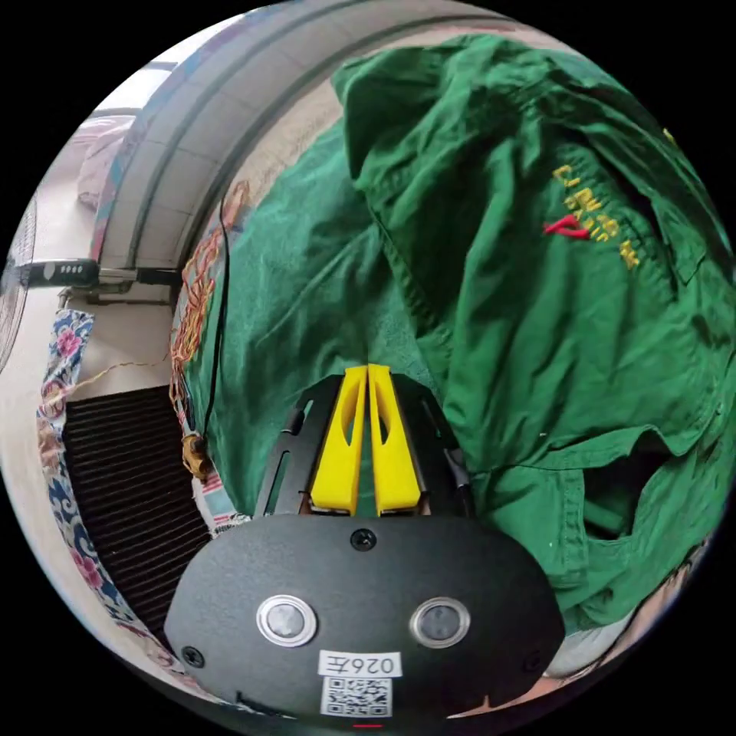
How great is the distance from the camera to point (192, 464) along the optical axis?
40.9 cm

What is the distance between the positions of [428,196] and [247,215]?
0.314 m

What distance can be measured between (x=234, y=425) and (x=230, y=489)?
0.177 metres

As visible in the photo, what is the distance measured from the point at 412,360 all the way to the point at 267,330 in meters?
0.176

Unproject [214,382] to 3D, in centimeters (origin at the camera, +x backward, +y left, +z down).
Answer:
(-30.8, 26.3, 1.3)

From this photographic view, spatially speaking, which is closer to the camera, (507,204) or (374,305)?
(507,204)

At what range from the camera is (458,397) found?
15.4cm

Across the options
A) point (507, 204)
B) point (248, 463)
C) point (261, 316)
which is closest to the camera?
point (507, 204)

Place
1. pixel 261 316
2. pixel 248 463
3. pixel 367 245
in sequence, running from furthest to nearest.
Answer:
pixel 248 463 > pixel 261 316 > pixel 367 245

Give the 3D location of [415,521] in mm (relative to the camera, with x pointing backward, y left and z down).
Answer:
(-50, -13, 40)

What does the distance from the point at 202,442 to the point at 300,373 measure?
1.243 ft

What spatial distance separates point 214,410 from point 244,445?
90mm

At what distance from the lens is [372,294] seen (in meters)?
0.192

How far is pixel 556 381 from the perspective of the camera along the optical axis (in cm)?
10.5

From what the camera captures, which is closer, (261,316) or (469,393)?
(469,393)

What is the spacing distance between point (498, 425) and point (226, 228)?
49.0cm

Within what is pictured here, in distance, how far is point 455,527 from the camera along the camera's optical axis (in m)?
0.048

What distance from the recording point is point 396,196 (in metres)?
0.124

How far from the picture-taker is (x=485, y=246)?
0.379ft

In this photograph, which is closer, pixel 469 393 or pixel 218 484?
pixel 469 393

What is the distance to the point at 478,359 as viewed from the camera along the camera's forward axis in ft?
0.458

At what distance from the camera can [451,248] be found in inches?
5.12

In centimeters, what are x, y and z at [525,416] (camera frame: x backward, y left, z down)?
(-12.0, -10.4, 2.8)
